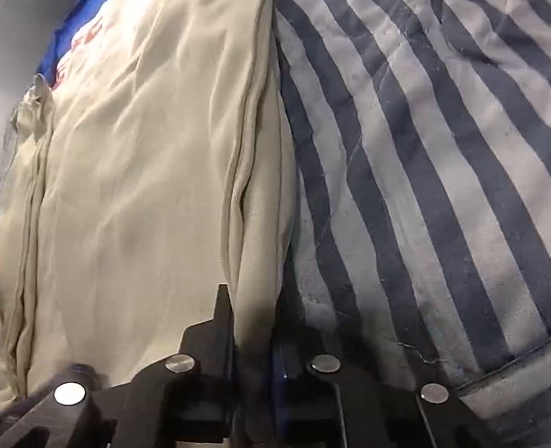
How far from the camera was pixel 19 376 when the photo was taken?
0.805 ft

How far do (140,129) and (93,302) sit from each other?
0.110 metres

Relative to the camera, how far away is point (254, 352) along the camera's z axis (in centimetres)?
10.6

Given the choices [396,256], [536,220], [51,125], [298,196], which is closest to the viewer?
[536,220]

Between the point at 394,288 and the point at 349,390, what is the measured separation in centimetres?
4.4

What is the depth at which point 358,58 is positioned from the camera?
141 mm

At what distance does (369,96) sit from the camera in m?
0.133

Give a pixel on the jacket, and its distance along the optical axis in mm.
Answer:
(155, 145), 191 mm

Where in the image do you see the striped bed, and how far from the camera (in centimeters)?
(473, 88), 10.8 centimeters

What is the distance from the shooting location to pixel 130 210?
0.184 m

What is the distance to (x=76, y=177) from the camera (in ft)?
0.792

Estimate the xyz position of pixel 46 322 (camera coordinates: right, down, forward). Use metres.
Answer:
(-0.197, 0.091, 0.259)

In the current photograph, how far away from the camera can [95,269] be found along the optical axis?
19.6cm

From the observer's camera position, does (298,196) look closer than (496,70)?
No

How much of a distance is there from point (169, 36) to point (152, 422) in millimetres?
233

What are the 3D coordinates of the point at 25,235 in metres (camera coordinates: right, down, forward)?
(-0.267, 0.017, 0.318)

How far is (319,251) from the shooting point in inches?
5.12

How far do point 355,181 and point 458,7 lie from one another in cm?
8.9

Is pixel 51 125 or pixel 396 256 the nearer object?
pixel 396 256
